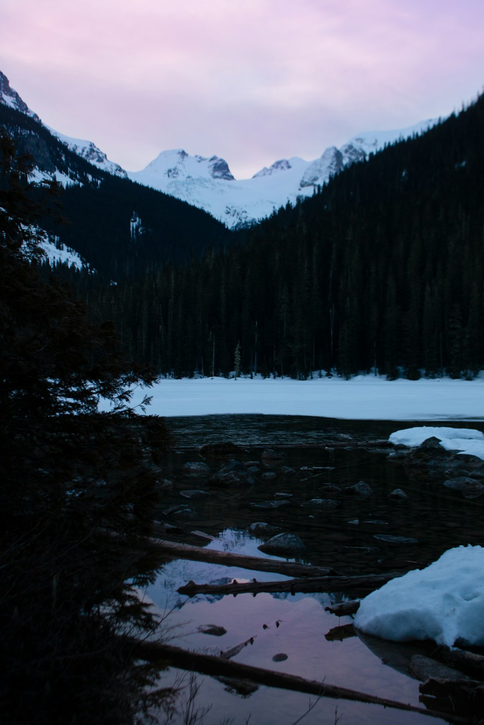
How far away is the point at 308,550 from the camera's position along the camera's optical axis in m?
6.52

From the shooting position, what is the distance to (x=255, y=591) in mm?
5105

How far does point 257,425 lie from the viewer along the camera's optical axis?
21.4 m

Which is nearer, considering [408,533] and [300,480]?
[408,533]

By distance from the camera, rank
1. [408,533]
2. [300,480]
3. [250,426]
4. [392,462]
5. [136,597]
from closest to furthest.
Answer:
[136,597] → [408,533] → [300,480] → [392,462] → [250,426]

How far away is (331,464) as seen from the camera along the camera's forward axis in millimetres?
12961

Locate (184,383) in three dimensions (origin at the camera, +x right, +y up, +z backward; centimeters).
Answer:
(-730, -262, -5944)

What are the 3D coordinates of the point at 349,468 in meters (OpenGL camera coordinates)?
(2.85, -2.82, -12.41)

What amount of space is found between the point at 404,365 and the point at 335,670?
208 feet

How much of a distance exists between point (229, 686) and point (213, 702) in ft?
0.76

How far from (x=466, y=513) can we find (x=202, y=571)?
5307 mm

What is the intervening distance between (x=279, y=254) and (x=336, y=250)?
9571 millimetres

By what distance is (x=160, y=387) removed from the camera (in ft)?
155

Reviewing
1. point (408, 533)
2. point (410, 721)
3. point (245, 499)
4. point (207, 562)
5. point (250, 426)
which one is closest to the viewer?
point (410, 721)

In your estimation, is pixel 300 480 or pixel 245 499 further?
pixel 300 480

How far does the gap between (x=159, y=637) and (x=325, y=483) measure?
7.33 meters

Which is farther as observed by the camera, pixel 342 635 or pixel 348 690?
pixel 342 635

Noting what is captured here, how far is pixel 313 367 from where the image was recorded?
68.7 meters

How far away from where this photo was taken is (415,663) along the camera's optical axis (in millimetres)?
3775

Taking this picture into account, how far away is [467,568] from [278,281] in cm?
7195

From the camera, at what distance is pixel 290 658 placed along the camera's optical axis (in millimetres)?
3846

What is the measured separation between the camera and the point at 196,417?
24.1 m

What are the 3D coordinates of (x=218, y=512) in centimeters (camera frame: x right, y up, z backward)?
(-43, -270, -838)
